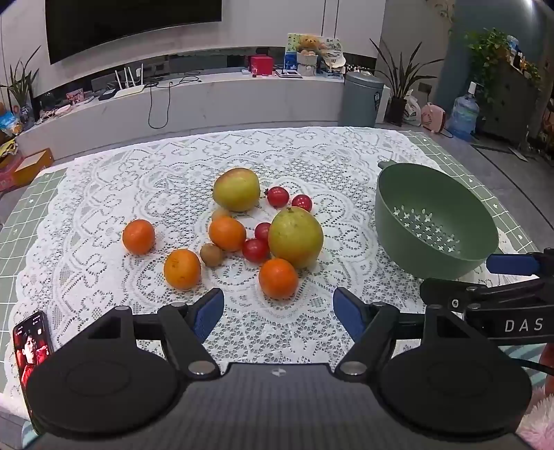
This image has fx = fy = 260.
> Suppose the brown kiwi is centered in the frame; which way should the camera turn to center the green colander instead, left or right?
right
> After turning the image 90 degrees counterclockwise, is the brown kiwi above or below the green colander?
below
> Pushing the grey bin seen at (361, 99) rightward: does that bring it nearer the image centre?
no
